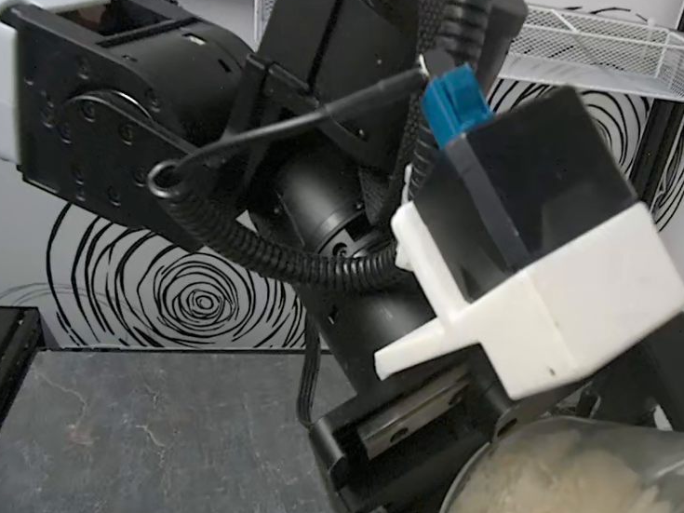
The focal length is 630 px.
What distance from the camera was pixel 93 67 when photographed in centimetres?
21.6

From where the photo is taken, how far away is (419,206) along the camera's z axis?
129 mm

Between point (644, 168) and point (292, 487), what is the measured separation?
55.3 cm

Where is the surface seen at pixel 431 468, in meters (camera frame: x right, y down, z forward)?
(0.026, 0.056, 0.171)

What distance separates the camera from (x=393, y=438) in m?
0.171

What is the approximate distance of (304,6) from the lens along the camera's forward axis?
0.207m

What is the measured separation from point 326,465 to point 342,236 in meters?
0.076

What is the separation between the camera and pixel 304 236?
224 mm

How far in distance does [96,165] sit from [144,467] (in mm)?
468

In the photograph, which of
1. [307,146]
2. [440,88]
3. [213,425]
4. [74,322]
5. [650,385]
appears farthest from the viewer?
[74,322]

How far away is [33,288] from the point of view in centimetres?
80.6

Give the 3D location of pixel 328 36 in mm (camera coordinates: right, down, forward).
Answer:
(-2, -63, 206)

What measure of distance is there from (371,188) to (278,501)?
45.6cm

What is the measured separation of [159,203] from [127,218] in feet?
0.077

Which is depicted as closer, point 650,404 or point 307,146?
point 650,404

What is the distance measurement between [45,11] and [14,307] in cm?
66.4

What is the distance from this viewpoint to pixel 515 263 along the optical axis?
0.103 metres

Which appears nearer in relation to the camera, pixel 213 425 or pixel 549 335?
pixel 549 335

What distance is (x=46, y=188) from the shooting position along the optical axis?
9.58 inches

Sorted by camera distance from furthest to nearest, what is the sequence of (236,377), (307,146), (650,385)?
(236,377) > (307,146) > (650,385)

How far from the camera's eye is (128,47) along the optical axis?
0.223 metres

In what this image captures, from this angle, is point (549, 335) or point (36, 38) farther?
point (36, 38)

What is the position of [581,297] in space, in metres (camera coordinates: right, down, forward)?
(0.042, 0.007, 0.102)
